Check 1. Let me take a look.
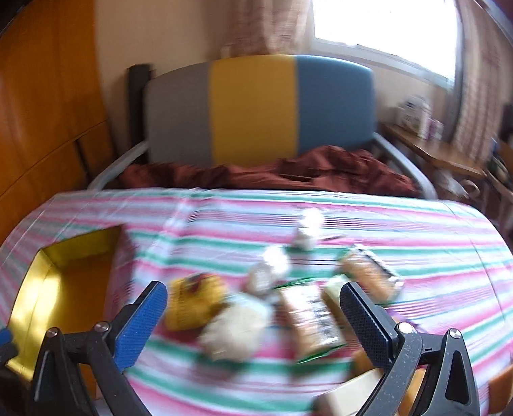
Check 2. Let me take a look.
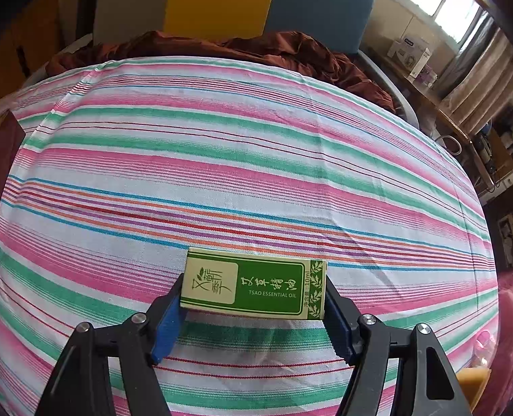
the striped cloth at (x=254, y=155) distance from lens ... 6.8 inches.
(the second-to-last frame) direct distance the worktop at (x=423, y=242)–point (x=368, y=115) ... 27.9 inches.
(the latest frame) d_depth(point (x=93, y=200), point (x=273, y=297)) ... 1.3 inches.
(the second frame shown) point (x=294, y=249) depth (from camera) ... 5.5 inches.
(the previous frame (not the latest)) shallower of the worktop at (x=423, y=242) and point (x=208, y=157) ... The worktop at (x=423, y=242).
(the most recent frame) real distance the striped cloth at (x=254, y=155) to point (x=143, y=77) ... 7.7 inches.
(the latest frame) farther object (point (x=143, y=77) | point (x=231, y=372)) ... Point (x=143, y=77).
